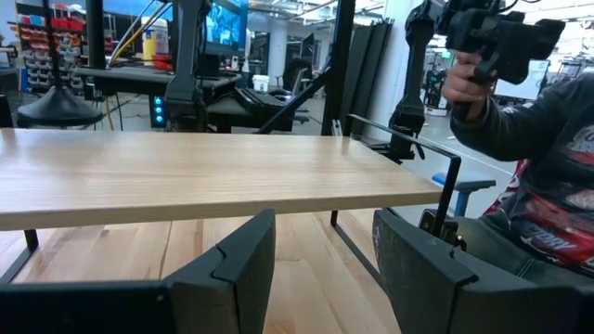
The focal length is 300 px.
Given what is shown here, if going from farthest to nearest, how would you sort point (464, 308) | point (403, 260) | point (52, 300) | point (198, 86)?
point (198, 86), point (403, 260), point (464, 308), point (52, 300)

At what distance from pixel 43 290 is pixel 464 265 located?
7.4cm

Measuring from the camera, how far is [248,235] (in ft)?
0.270

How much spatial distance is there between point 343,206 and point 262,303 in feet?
0.715

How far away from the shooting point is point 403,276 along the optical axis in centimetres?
8.2

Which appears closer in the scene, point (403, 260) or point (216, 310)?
point (216, 310)

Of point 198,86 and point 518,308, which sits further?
point 198,86

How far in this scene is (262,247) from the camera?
0.264 ft

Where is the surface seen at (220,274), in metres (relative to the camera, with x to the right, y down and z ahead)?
(-0.016, 0.021, 0.062)

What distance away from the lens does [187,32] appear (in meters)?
0.645

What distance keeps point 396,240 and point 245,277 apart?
4.4cm

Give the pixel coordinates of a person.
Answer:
[548, 139]

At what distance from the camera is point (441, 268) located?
0.065 metres

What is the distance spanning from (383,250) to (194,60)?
67.0 centimetres

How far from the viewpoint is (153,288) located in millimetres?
36

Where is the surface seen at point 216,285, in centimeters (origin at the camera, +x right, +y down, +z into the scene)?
(-1.5, 2.1, 5.5)

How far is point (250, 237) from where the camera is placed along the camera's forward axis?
3.18 inches

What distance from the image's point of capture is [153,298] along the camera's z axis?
0.036 meters
